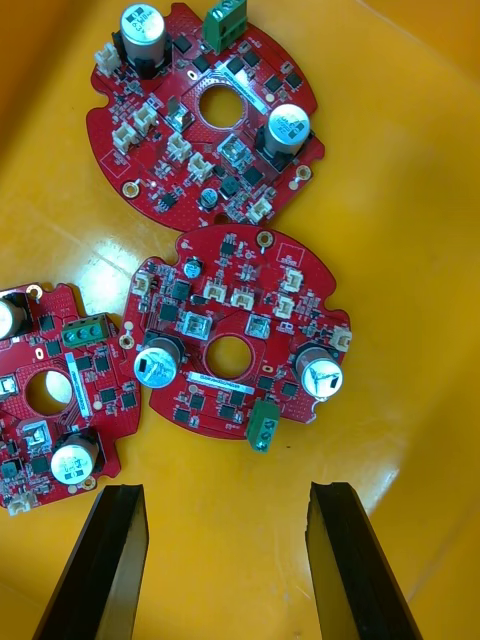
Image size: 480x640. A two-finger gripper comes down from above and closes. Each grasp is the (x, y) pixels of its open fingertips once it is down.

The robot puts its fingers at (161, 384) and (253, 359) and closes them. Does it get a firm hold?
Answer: No

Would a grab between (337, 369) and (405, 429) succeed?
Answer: No

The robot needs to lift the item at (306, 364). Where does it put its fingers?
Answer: [[294, 324], [355, 388]]

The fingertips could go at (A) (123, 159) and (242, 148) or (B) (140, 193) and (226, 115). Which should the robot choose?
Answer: B

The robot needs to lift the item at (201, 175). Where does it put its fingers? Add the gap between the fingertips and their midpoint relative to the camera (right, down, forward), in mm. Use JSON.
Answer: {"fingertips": [[164, 185], [215, 134]], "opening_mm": 29, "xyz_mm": [-16, -58, 152]}

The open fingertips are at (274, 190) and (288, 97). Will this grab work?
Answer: Yes

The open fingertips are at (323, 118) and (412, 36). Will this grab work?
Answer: No

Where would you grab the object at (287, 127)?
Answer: [[234, 114], [322, 164]]

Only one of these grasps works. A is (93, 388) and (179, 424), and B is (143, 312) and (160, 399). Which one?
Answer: B

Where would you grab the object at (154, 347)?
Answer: [[117, 335], [204, 376]]

